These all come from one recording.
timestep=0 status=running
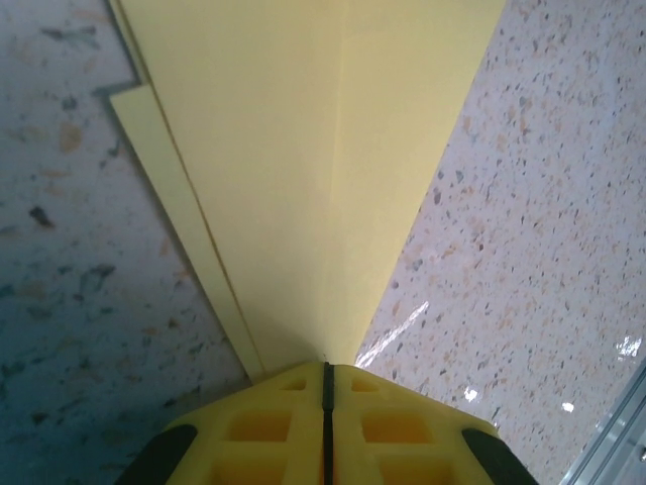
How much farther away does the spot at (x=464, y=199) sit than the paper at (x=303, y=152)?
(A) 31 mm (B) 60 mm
A

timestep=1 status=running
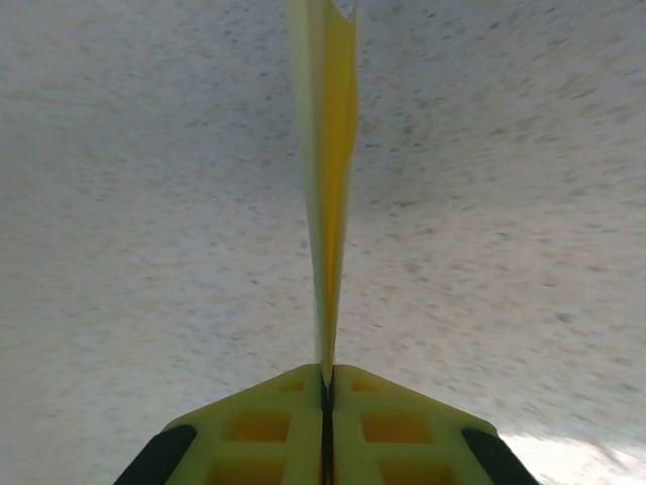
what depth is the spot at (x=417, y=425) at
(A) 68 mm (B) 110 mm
A

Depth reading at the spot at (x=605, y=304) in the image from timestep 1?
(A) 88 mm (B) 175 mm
B

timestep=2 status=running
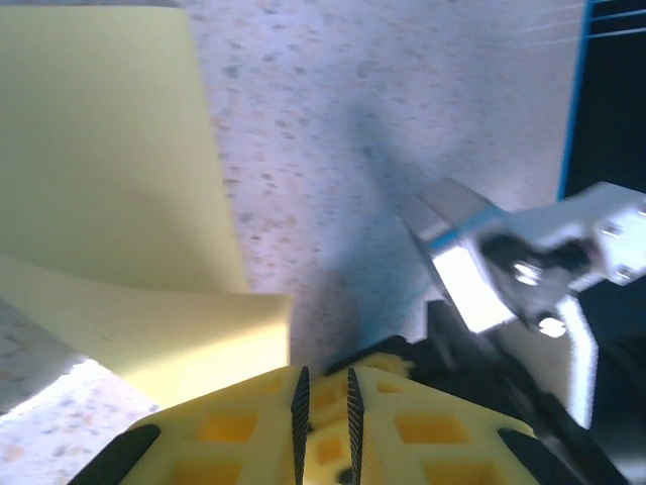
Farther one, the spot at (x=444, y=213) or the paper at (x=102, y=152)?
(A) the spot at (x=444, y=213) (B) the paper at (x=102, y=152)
A

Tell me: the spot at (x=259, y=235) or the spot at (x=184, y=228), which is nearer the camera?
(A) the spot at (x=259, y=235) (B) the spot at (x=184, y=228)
B

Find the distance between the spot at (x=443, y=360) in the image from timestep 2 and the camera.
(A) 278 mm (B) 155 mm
B

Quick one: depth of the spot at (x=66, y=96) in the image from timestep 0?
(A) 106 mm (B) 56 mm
B

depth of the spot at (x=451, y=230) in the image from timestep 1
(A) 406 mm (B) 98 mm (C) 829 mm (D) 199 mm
D

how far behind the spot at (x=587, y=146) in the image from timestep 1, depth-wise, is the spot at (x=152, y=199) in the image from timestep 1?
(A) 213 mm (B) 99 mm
B

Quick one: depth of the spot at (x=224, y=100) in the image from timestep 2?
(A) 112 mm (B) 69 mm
A

